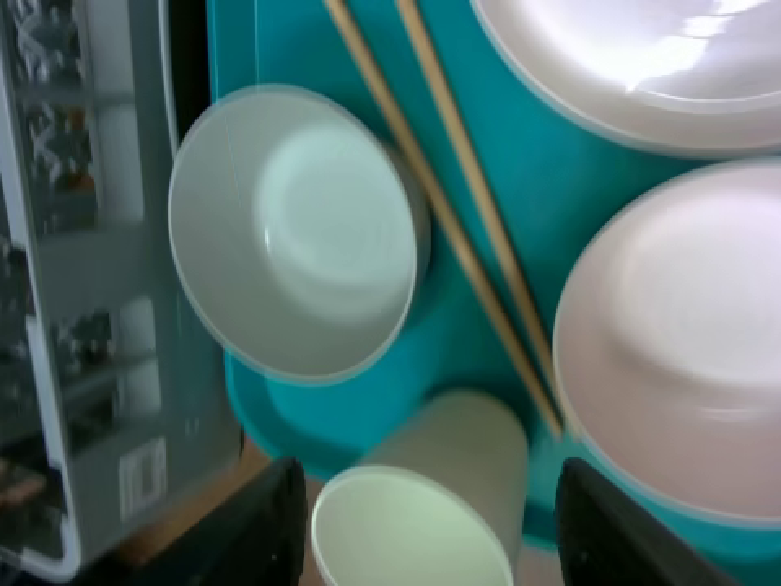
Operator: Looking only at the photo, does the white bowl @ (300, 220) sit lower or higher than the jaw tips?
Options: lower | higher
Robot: higher
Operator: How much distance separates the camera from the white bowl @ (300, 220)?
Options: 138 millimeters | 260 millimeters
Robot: 260 millimeters
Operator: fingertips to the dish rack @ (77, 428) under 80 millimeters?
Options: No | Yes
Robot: No
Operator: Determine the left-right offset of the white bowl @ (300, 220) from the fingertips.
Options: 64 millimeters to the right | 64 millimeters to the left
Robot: 64 millimeters to the left
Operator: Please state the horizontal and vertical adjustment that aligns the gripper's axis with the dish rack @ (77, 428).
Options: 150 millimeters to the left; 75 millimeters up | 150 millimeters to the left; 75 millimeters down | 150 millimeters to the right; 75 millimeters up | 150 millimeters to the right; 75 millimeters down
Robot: 150 millimeters to the left; 75 millimeters down
